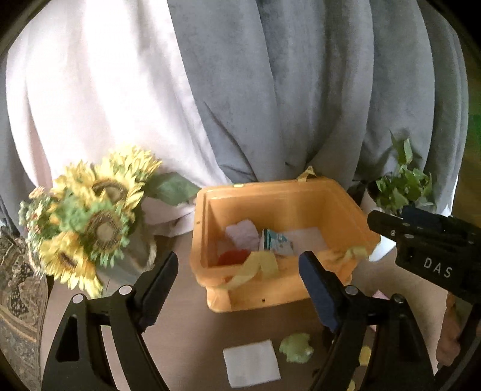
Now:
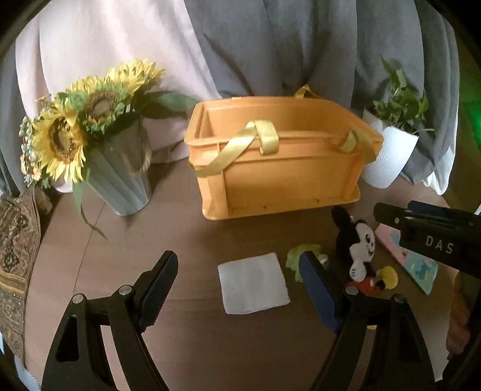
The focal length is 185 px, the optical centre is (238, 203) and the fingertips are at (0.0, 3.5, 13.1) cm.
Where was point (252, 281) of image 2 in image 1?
[252, 362]
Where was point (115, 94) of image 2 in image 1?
[115, 217]
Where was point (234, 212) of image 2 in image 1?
[236, 306]
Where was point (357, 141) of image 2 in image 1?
[353, 256]
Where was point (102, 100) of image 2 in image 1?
[103, 223]
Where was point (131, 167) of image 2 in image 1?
[139, 266]
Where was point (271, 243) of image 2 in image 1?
[268, 332]
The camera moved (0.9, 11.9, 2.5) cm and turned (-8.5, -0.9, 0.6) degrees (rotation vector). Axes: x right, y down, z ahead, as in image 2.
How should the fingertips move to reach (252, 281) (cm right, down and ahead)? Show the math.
In image 1: (252, 362)
Lens distortion: too large to triangulate
Estimated depth ≈ 21.8 cm
Right of the camera ≈ 1.9 cm
Down from the camera ≈ 9.8 cm
Offset = (right, down, depth) − fingertips = (1.9, 9.8, 21.8) − (0.0, 3.5, 13.1) = (1.9, 6.3, 8.7) cm
Between the fingers? no
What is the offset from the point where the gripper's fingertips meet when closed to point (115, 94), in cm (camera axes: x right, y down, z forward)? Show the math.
In image 1: (115, 217)
Lens distortion: too large to triangulate
Estimated depth ≈ 15.0 cm
Right of the camera ≈ -14.2 cm
Down from the camera ≈ -12.6 cm
Offset = (right, down, depth) − fingertips = (-14.2, -12.6, 15.0) − (0.0, 3.5, 13.1) = (-14.2, -16.1, 1.9) cm
Between the fingers? no
